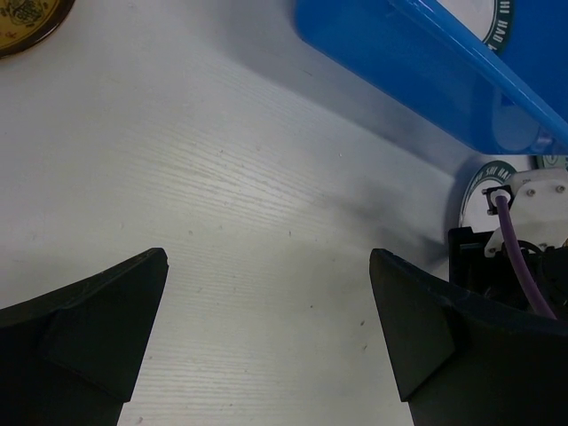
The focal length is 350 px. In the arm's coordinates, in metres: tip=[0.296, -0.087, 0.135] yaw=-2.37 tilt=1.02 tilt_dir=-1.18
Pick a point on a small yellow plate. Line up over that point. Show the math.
Small yellow plate: pixel (28, 21)
Spot straight below the gripper: (189, 243)
Error right in the image ~ -0.099 m
Error up in the image ~ 0.137 m
Image right, in the arm's axes = (cos(yaw), sin(yaw)) = (cos(-2.37), sin(-2.37)) = (-0.717, -0.697)
Image up, in the arm's axes = (-sin(yaw), cos(yaw)) = (0.697, -0.717)
Move = error right * image right + error up * image up = -0.099 * (-0.717, -0.697) + 0.137 * (0.697, -0.717) = (0.166, -0.029) m
Goal = tip + move = (0.296, -0.087) + (0.166, -0.029) = (0.462, -0.116) m
Distance to move = sqrt(0.166**2 + (-0.029)**2) = 0.169 m
Already lined up (within 0.02 m)? 0.169 >= 0.02, so no
